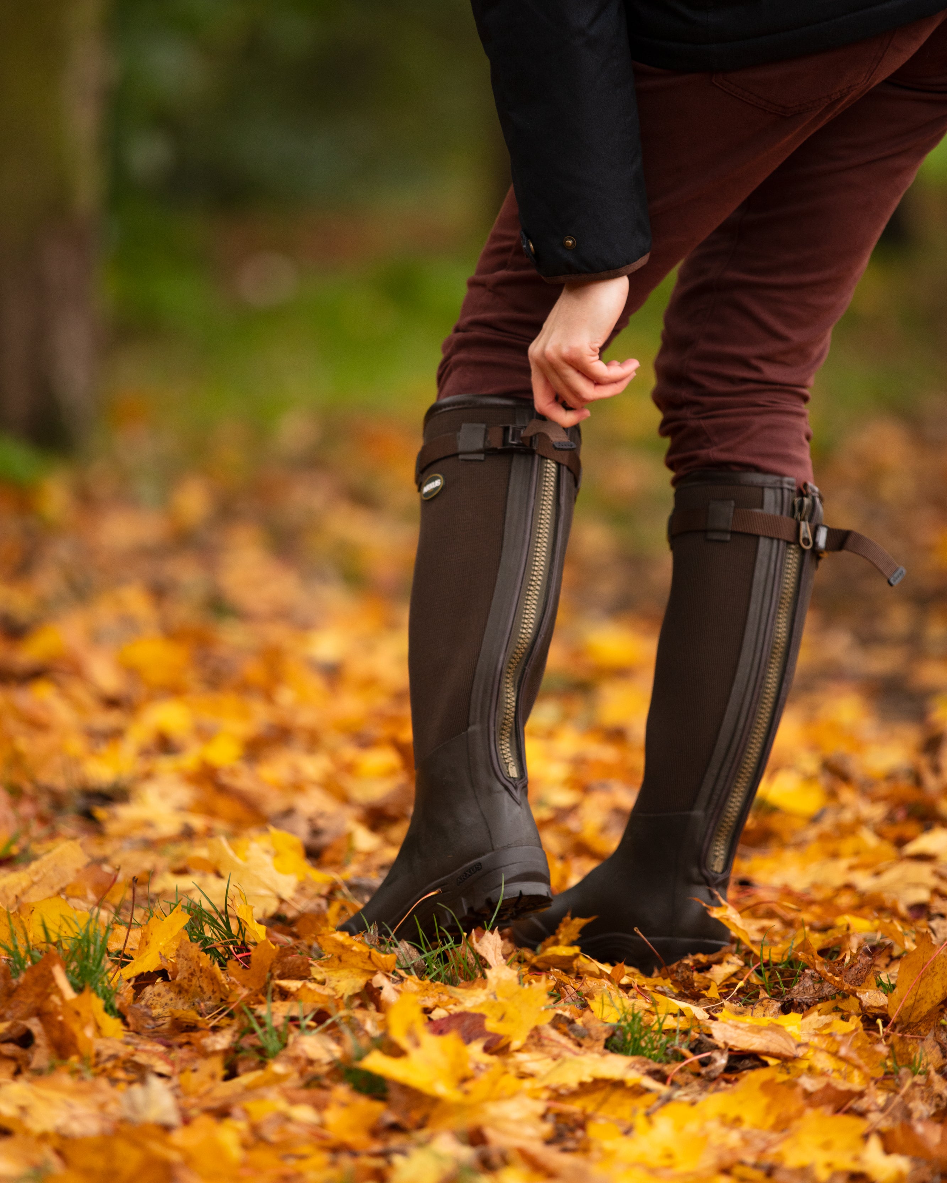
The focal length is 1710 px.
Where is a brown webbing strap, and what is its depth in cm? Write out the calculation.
Position in the image: (786, 534)
Edges: (675, 512), (902, 567)
Apparent span = sqrt((902 - 675)**2 + (567 - 512)**2) = 234 px
Actual span ~ 18.7 cm
Distance = focal length * actual span / apparent span = 1710 * 18.7 / 234 = 136.7 cm
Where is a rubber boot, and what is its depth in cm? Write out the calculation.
Position in the image: (477, 665)
Edges: (454, 925), (506, 400)
Apparent span = sqrt((506 - 454)**2 + (925 - 400)**2) = 528 px
Actual span ~ 39.7 cm
Distance = focal length * actual span / apparent span = 1710 * 39.7 / 528 = 128.6 cm
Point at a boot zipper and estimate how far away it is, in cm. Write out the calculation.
Position in the image: (761, 711)
Edges: (719, 872), (801, 550)
Apparent span = sqrt((801 - 719)**2 + (872 - 550)**2) = 332 px
Actual span ~ 26.5 cm
Distance = focal length * actual span / apparent span = 1710 * 26.5 / 332 = 136.5 cm
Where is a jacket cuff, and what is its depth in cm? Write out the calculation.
Position in the image: (598, 273)
Edges: (544, 281), (650, 257)
Apparent span = sqrt((650 - 544)**2 + (281 - 257)**2) = 109 px
Actual span ~ 7.7 cm
Distance = focal length * actual span / apparent span = 1710 * 7.7 / 109 = 120.8 cm
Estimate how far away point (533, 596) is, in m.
1.290
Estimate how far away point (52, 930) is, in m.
1.259
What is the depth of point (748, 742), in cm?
136.5
